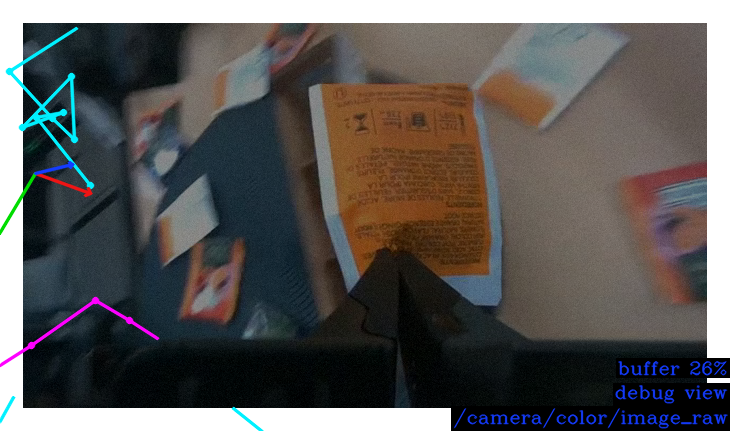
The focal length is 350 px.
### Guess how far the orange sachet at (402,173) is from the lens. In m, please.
0.111

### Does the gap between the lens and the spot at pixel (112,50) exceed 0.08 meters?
yep

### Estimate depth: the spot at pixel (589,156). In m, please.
0.226

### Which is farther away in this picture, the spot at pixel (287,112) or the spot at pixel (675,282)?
spot at pixel (287,112)

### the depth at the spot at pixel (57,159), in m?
0.568

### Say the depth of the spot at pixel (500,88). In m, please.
0.262

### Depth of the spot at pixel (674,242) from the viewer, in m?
0.194

